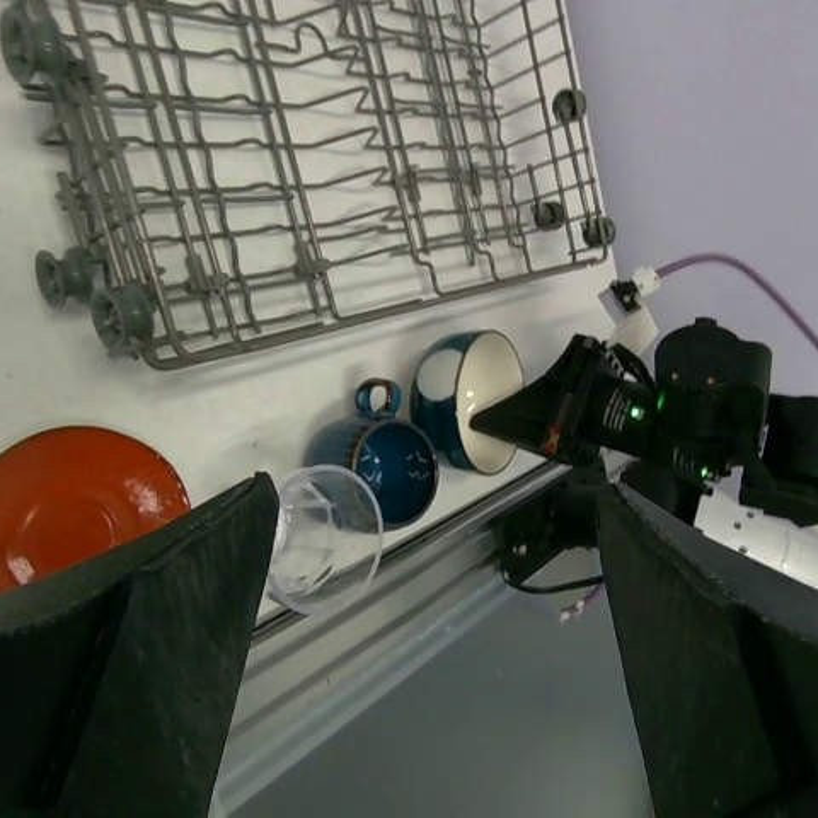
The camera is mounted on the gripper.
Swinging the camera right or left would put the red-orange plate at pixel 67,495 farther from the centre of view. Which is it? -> right
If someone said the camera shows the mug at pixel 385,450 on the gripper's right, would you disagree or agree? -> disagree
